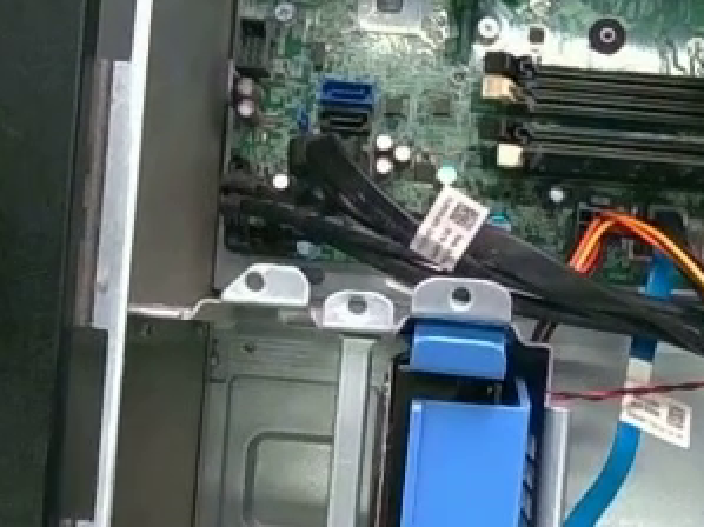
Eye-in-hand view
- range to the blue carrier located at 460,462: 16 cm
- farther item, the spot at 295,516 vs the spot at 118,177: The spot at 295,516
- Euclidean the spot at 234,523–the blue carrier located at 460,462: 18 cm
- the spot at 114,187-to-spot at 234,523 depth gap: 16 cm
- straight-line distance the spot at 389,229 to the spot at 295,516: 12 cm
- lens-to-spot at 559,245 distance: 30 cm
- the spot at 389,229 range from camera: 25 cm
- the spot at 85,356 camera distance: 16 cm
